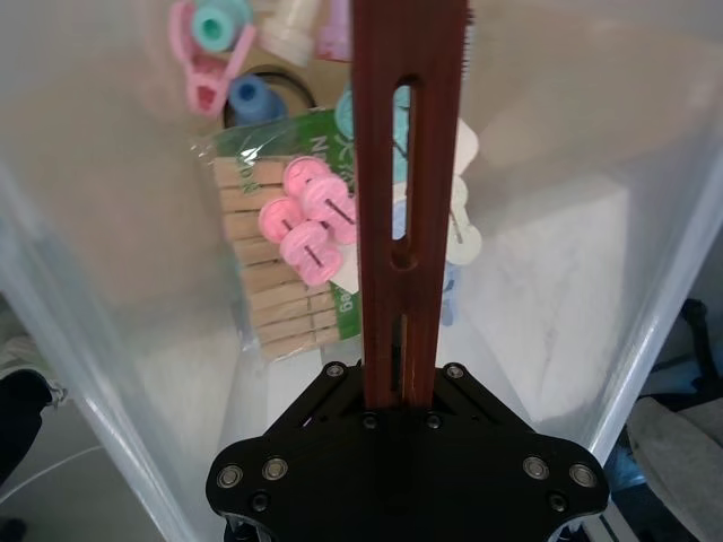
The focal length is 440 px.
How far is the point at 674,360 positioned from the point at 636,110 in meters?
1.348

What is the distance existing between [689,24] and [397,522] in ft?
1.470

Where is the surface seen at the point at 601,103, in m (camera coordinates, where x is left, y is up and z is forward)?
(-0.211, 0.147, 0.382)

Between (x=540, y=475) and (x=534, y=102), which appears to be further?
(x=534, y=102)

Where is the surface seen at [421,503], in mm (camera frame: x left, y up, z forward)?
(-14, -52, 100)

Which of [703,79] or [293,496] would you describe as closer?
[293,496]

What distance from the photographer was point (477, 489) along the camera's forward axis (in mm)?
103

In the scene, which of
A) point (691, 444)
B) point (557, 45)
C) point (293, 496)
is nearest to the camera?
point (293, 496)

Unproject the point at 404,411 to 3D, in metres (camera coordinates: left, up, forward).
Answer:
(-0.013, -0.040, 0.126)

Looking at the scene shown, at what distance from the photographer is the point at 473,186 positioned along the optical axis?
405 millimetres

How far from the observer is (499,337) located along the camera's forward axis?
1.441 ft

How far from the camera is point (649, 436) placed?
1.012 metres

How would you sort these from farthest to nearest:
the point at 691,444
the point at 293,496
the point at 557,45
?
the point at 691,444
the point at 557,45
the point at 293,496

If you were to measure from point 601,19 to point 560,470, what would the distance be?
0.369 metres

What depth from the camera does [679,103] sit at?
0.394m

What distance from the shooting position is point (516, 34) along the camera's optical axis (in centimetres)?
33.8

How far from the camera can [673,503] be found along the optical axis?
0.925 meters

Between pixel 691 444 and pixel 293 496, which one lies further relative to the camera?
pixel 691 444

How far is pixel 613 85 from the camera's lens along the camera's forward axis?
0.375 meters

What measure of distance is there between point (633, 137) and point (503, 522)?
1.378 feet

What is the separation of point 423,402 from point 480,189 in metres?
0.314

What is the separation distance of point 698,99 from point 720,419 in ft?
2.860

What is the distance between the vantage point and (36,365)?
3.113 feet
